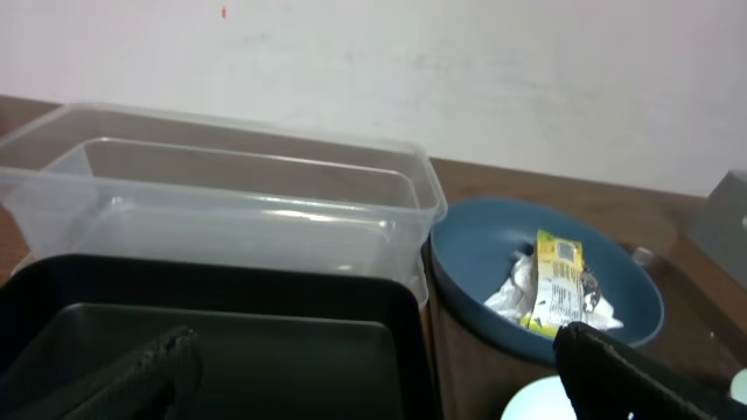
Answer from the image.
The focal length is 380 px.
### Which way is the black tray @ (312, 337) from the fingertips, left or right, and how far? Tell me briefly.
About 0.049 metres left, I think.

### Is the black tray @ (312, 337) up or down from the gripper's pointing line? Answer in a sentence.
Go down.

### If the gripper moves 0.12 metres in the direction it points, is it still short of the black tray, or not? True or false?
True.

